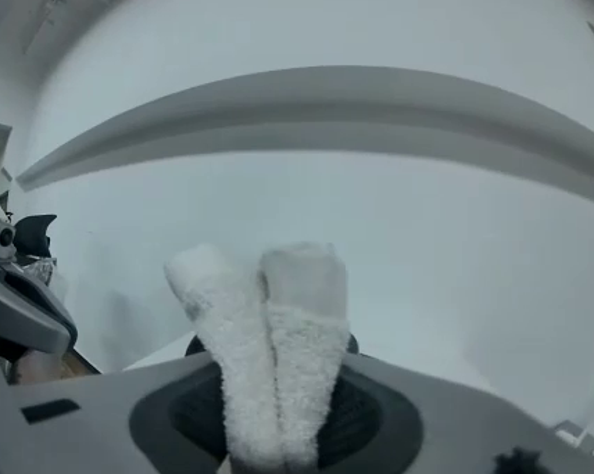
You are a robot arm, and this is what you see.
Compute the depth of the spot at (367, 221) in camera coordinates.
55.6 cm
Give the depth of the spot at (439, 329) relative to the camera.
51.8 cm
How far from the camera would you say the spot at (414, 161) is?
52.5 cm
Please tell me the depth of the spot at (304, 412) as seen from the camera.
6.3 cm
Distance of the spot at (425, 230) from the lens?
52.4 cm
